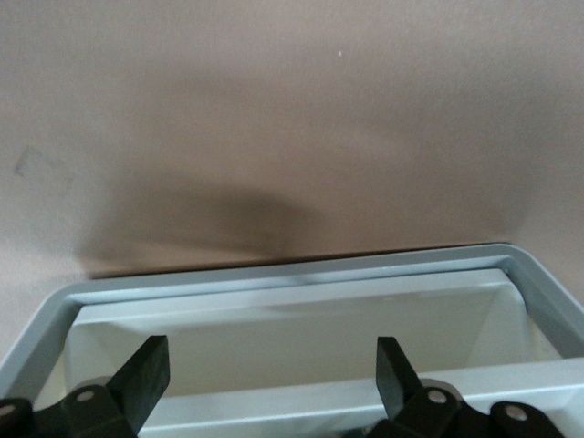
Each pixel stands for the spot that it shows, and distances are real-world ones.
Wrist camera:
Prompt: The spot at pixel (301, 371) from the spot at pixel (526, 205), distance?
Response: 180 mm.

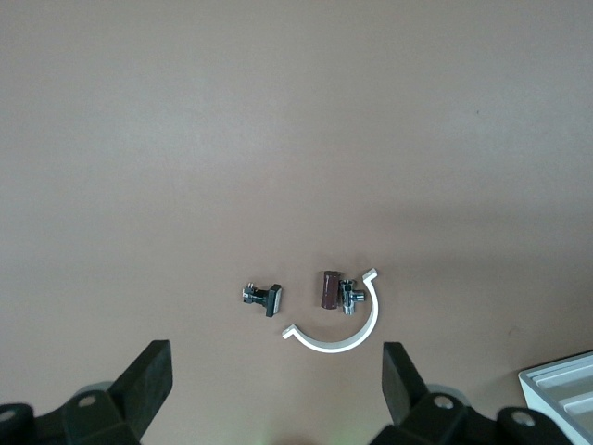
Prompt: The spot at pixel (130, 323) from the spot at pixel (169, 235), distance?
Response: 186 mm.

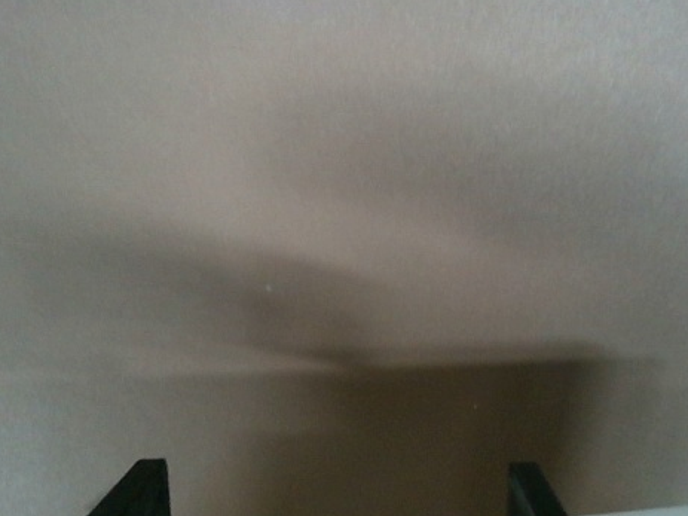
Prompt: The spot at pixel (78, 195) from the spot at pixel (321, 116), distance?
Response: 78 mm.

